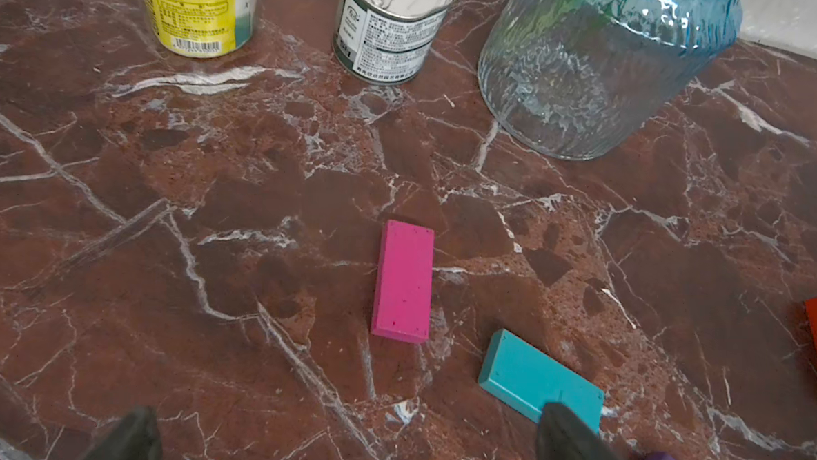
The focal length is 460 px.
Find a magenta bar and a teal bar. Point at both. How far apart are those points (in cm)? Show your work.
Magenta bar: pixel (403, 280), depth ≈ 25.7 cm
Teal bar: pixel (537, 384), depth ≈ 24.3 cm
Gap across the image ≈ 8.4 cm
Depth gap = 25.7 - 24.3 = 1.4 cm
Distance = sqrt(gap across the image^2 + depth gap^2) = sqrt(8.4^2 + 1.4^2) = 8.5 cm
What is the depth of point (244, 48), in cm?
33.8
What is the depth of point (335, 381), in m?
0.239
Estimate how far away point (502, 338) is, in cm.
25.1
